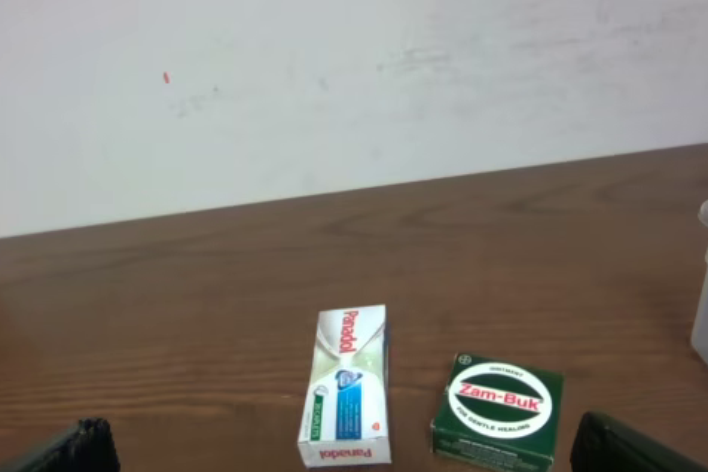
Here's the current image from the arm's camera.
The width across the green Zam-Buk box at <499, 414> works out to six centimetres.
The real-world width of the white Panadol box at <344, 431> is close to five centimetres.
A straight line from the white Panadol box at <344, 431> to the green Zam-Buk box at <499, 414> would be nine centimetres long.
